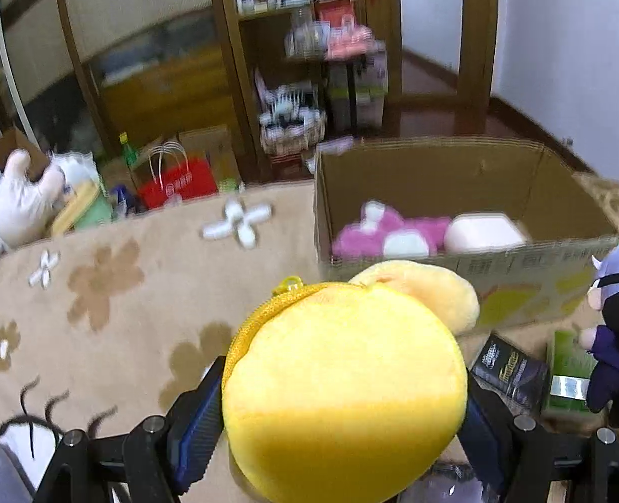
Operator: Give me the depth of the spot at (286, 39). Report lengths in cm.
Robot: The depth is 105.2 centimeters.
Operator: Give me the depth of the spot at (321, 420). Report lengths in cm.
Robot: The depth is 7.6 centimeters.
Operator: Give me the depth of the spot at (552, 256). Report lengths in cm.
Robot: The depth is 16.1 centimeters.
